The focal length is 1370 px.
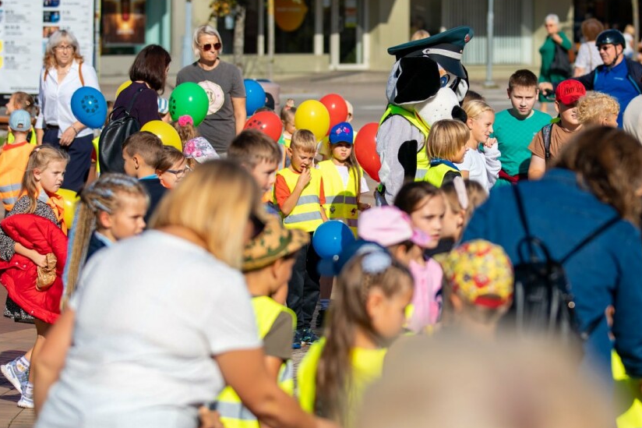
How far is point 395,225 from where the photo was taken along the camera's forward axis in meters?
5.32

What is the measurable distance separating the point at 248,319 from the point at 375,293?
77 centimetres

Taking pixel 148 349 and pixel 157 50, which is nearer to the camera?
pixel 148 349

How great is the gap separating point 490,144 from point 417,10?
3296 cm

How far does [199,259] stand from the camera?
371 centimetres

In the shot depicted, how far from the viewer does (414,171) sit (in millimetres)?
8570

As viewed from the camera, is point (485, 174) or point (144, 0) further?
point (144, 0)

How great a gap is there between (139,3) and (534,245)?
35.5 meters

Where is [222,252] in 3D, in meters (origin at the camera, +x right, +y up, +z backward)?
(-0.27, -0.11, -3.83)

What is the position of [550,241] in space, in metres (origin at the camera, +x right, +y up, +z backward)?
(0.71, -0.09, -4.22)

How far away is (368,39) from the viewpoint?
4137cm

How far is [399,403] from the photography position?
5.56 ft

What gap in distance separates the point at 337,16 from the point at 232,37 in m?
3.48

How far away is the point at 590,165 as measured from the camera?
4320 mm

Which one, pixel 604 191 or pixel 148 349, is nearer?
pixel 148 349

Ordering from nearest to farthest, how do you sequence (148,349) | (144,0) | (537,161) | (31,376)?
1. (148,349)
2. (31,376)
3. (537,161)
4. (144,0)

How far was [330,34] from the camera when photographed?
4118 cm

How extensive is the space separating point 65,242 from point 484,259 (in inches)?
164

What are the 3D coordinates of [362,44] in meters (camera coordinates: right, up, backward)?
(1.27, 5.18, -41.54)

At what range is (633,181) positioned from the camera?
4.30 m

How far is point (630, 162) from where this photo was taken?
430cm

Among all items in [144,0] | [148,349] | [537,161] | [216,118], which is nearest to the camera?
[148,349]

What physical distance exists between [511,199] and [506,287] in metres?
0.37
